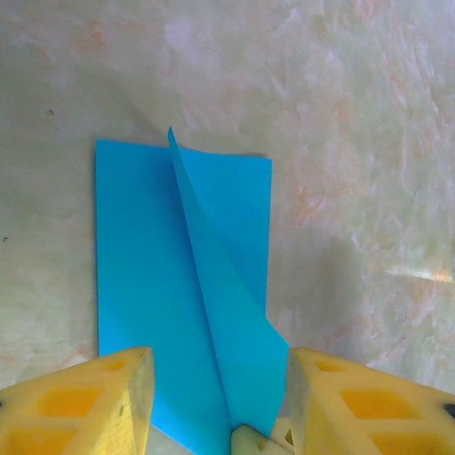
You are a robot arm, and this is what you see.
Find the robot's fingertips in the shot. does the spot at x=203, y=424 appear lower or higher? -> lower
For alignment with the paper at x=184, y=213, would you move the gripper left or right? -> left
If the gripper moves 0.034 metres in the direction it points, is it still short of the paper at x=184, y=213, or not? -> yes
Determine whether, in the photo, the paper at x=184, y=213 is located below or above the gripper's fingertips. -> above
